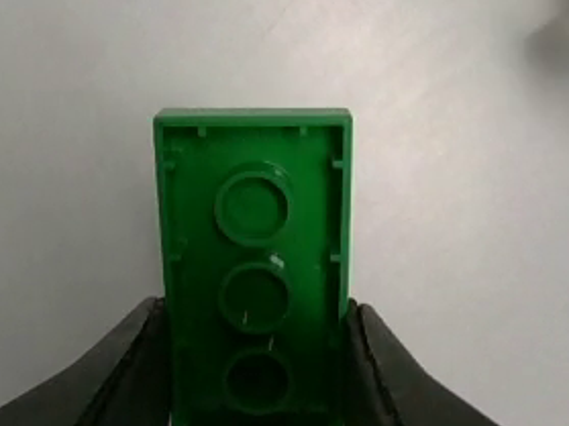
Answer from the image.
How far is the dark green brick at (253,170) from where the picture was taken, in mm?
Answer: 128 millimetres.
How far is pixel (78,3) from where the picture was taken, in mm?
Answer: 227 millimetres.
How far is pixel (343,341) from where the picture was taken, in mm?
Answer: 139 millimetres.
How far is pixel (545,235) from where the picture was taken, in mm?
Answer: 240 millimetres.
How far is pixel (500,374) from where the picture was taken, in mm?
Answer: 242 millimetres.
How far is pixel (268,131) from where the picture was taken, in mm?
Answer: 130 millimetres.
